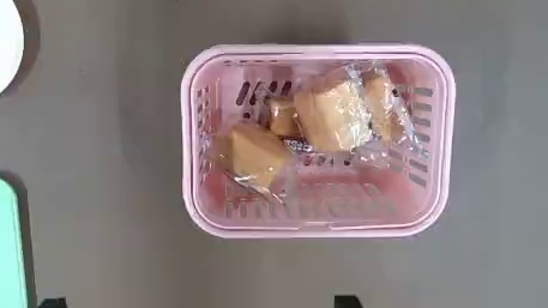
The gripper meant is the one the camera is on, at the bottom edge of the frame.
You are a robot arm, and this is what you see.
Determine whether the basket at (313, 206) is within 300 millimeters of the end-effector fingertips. no
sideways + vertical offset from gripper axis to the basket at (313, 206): right: 106 millimeters and down: 73 millimeters
